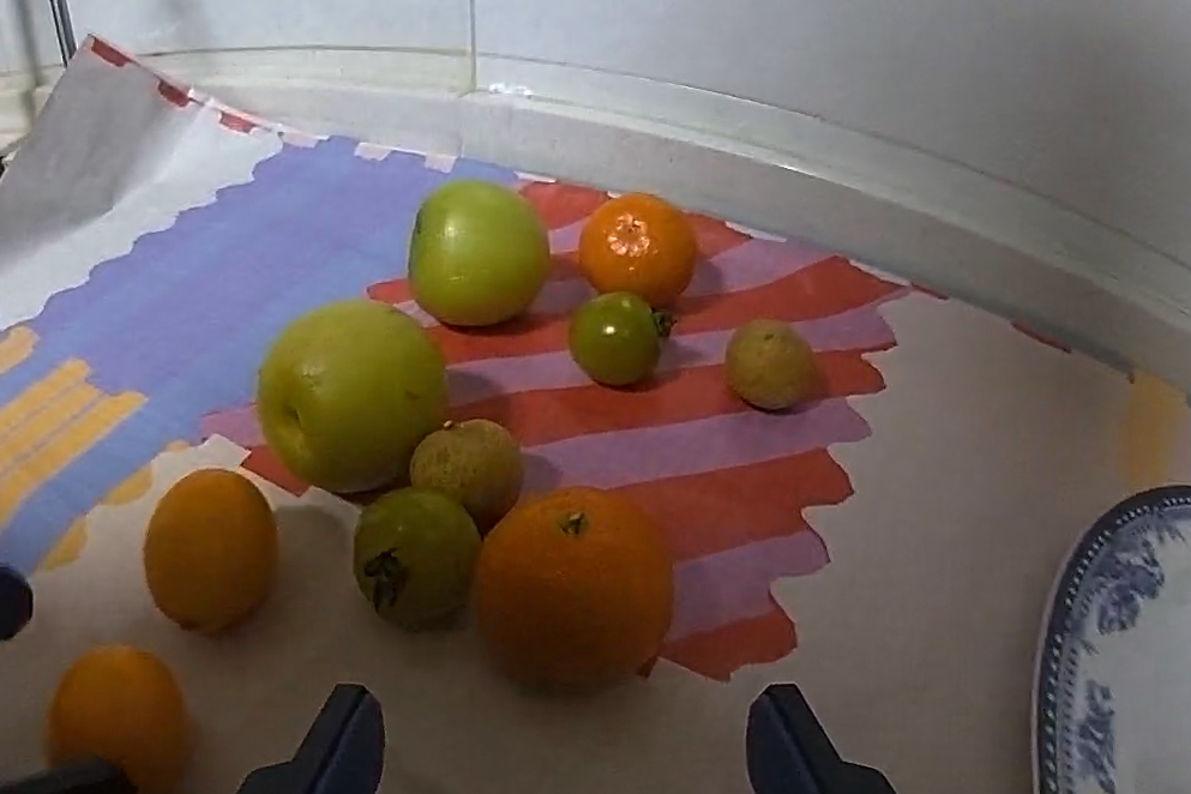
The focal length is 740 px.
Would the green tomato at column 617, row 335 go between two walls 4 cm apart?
yep
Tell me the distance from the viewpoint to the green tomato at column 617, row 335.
The camera is 21 cm from the green tomato at column 617, row 335.
